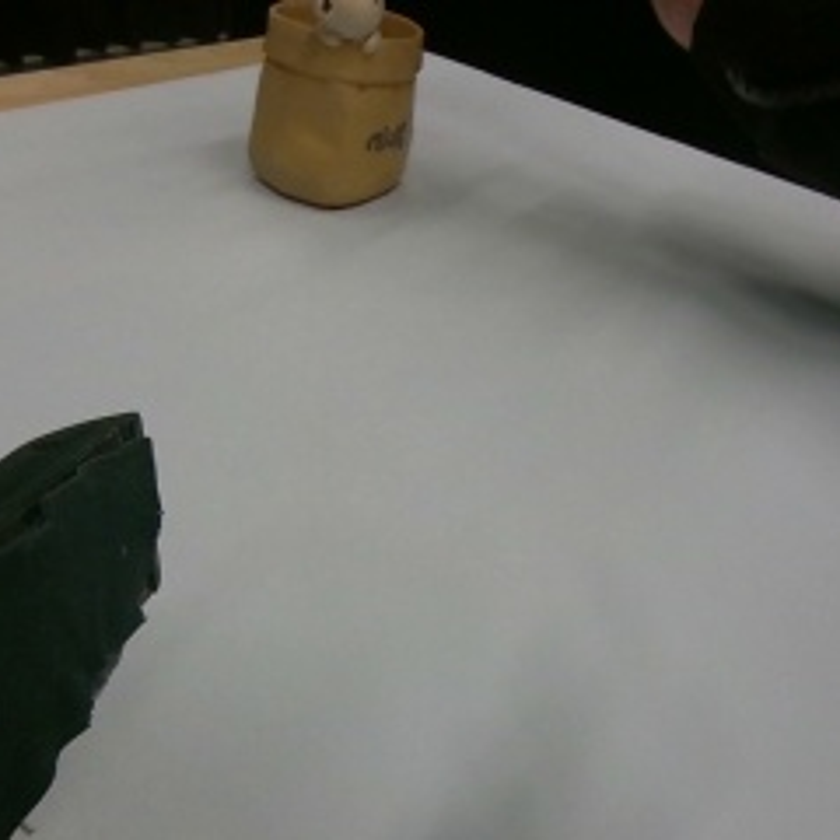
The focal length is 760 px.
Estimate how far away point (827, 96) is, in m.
0.297
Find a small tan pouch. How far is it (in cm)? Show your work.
Location: (334, 92)
Edges: (256, 94), (412, 117)
Apparent size = √((412 - 256)² + (117 - 94)²) = 158 px
True size ≈ 7.5 cm
Distance = focal length · true size / apparent size = 760 · 7.5 / 158 = 36.1 cm
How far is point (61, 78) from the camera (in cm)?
50.3
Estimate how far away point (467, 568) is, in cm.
21.5
